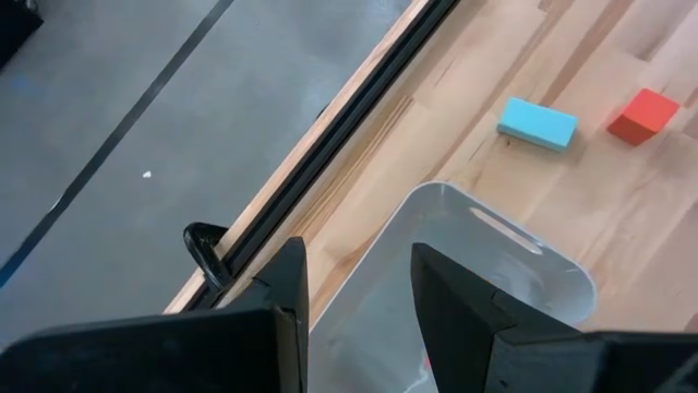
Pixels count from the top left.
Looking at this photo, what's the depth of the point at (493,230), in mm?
282 millimetres.
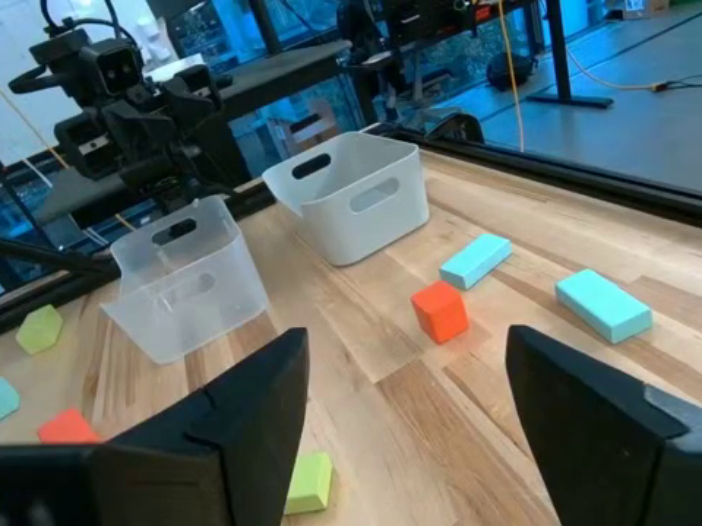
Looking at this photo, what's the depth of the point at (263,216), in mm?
721 millimetres.
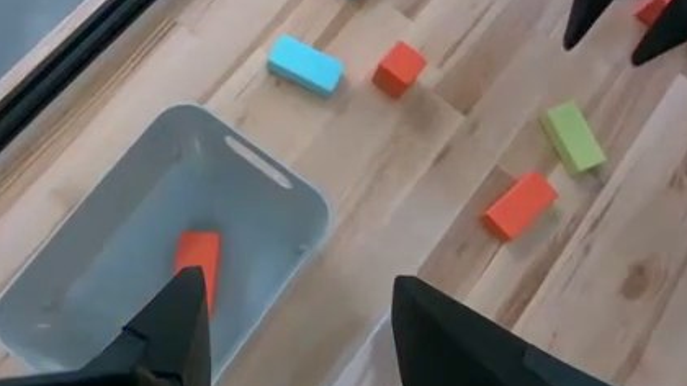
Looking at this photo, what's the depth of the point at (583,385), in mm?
65 millimetres.
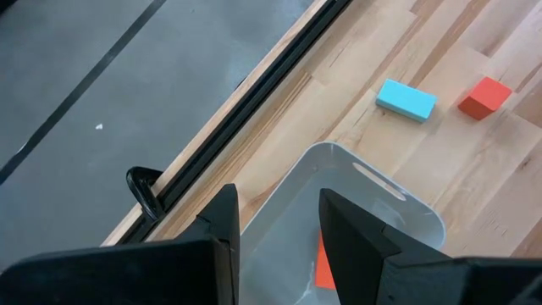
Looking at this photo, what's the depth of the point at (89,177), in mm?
1479 millimetres.
